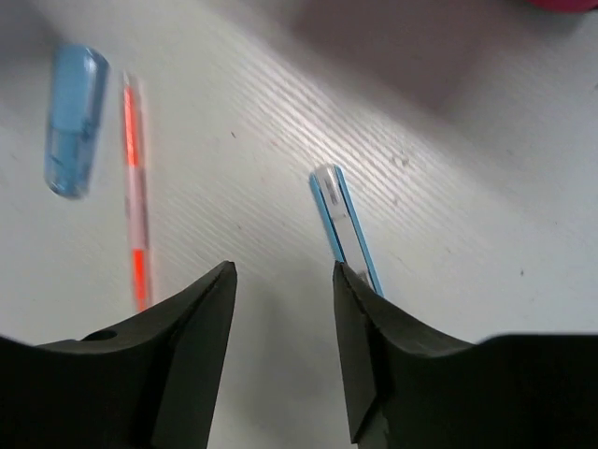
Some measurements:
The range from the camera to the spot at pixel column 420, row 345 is 3 inches.
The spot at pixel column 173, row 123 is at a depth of 8 inches.
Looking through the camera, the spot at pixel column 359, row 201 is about 8 inches away.
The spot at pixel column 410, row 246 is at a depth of 8 inches.
